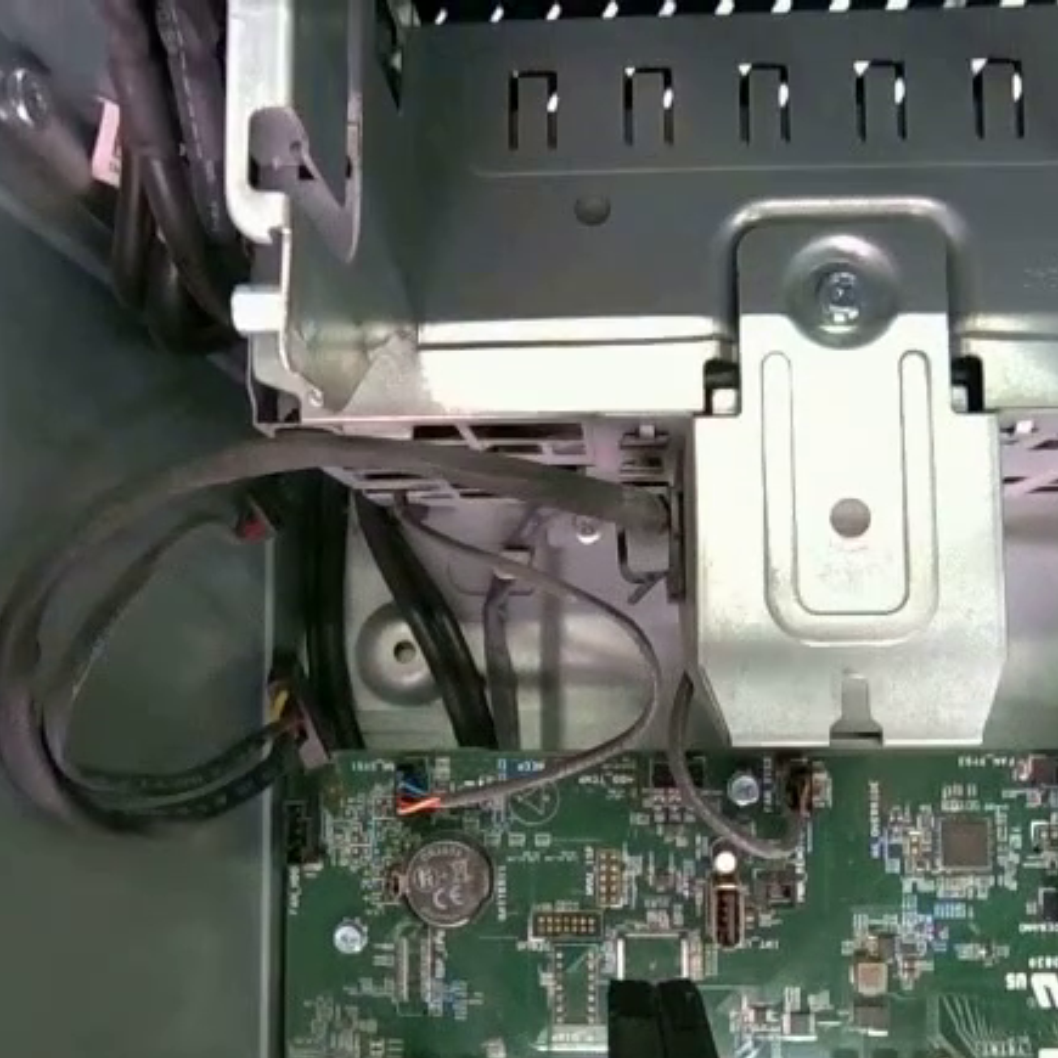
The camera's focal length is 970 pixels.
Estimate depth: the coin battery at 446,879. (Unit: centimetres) About 22.5 centimetres.
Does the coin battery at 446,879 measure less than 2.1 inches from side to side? Yep
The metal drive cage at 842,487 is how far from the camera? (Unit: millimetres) Around 152 millimetres.
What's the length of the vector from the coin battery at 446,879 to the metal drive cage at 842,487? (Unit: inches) Roughly 5.2 inches in a straight line.
